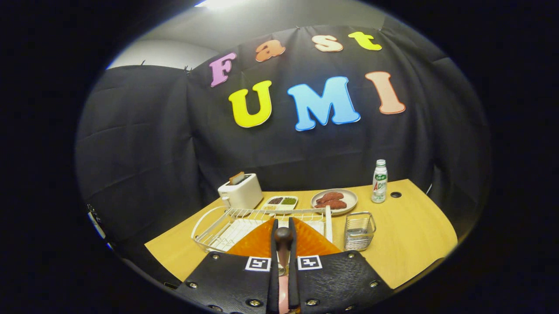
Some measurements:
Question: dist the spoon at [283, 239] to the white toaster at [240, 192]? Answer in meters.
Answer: about 0.528 meters

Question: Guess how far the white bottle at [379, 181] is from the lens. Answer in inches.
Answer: about 17.9 inches

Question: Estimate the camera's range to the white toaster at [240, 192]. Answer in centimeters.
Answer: about 58.2 centimeters

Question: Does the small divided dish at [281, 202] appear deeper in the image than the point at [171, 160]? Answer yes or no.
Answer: no

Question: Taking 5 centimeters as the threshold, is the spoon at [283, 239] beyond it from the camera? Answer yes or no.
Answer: yes

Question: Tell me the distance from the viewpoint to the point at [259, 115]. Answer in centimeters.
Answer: about 77.6 centimeters

